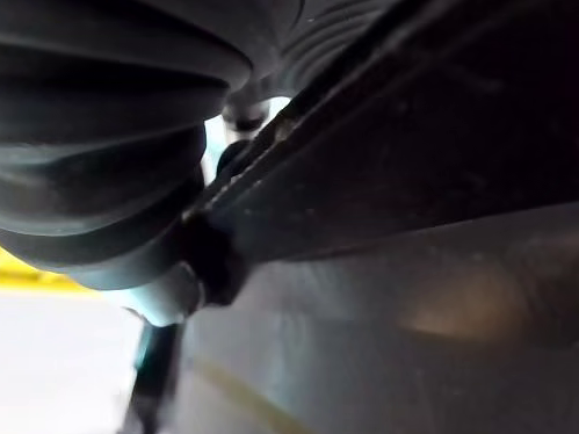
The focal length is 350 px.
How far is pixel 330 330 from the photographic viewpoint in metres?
0.068

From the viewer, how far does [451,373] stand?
0.052m

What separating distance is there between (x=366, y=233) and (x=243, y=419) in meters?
0.055

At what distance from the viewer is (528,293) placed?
48 mm

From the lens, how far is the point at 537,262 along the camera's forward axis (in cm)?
4.8

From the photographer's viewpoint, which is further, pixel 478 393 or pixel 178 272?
pixel 178 272

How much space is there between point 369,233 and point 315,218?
0.035 ft

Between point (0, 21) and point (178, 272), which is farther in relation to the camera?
point (178, 272)

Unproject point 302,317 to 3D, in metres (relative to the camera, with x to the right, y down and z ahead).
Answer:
(0.003, 0.021, 0.074)

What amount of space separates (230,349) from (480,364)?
0.197ft

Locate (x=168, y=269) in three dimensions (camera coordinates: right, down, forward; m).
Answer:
(-0.029, 0.013, 0.081)

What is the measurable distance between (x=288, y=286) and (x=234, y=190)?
2.4cm

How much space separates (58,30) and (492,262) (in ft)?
0.201

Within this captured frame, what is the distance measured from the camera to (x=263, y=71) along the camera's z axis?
63 mm

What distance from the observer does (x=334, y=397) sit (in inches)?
2.54

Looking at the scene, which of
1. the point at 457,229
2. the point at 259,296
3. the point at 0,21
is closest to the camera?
the point at 0,21

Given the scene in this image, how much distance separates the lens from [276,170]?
0.066 m

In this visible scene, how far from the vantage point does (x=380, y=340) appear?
61mm

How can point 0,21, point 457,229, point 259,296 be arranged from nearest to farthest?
point 0,21 → point 457,229 → point 259,296

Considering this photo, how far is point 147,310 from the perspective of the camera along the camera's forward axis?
8.6cm

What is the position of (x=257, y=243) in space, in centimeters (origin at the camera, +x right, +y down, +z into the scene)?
(-0.7, 0.6, 7.8)

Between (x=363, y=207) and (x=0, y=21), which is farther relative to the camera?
(x=363, y=207)
